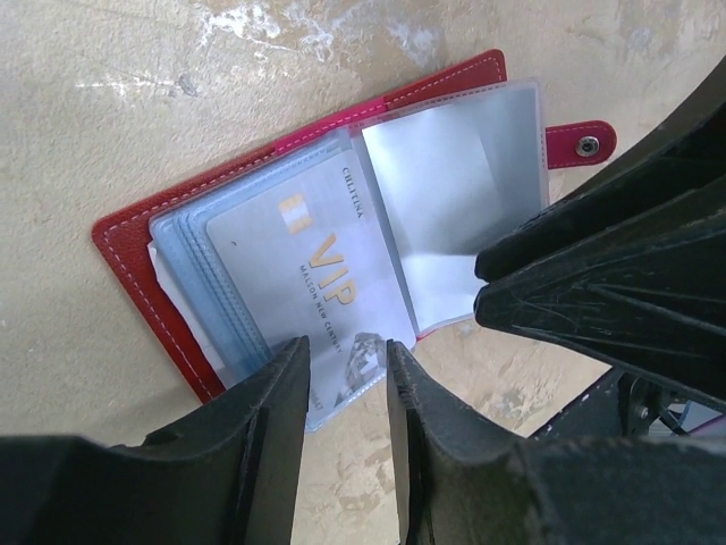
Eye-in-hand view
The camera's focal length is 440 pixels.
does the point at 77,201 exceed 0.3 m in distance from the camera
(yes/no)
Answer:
no
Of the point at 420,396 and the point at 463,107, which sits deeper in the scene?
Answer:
the point at 463,107
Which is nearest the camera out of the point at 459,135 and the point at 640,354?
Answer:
the point at 640,354
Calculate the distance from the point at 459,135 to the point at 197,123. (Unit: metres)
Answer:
0.086 m
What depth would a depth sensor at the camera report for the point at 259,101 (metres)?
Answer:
0.136 m
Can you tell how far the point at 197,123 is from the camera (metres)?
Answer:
0.128 m
